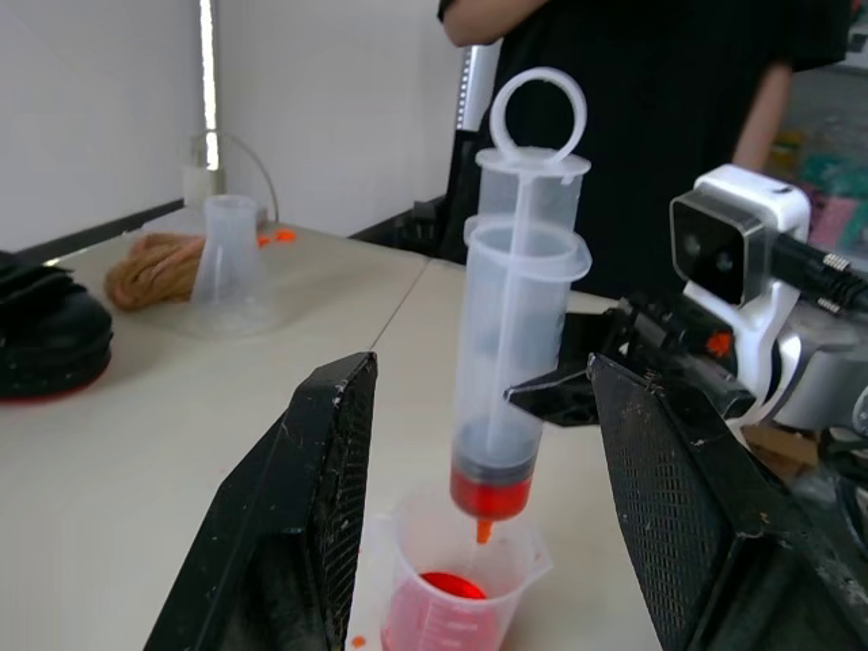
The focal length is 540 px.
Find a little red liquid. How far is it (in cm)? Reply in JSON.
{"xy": [490, 502], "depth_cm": 23.7}
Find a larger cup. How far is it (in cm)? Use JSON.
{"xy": [448, 624], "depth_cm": 25.3}
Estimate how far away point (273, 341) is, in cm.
54.0
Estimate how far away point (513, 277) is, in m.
0.192
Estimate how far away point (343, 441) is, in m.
0.075
